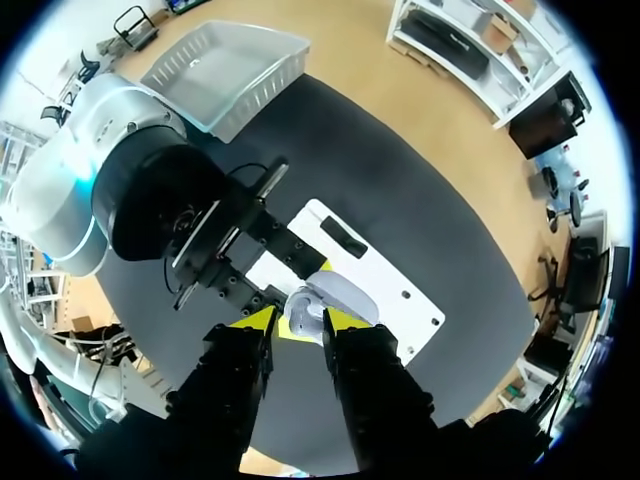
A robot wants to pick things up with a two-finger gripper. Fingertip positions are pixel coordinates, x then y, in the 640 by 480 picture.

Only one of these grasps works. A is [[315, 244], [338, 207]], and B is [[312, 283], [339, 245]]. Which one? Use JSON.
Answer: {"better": "A", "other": "finger_hits_object"}

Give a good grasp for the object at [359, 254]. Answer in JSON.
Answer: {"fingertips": [[331, 249], [351, 226]]}

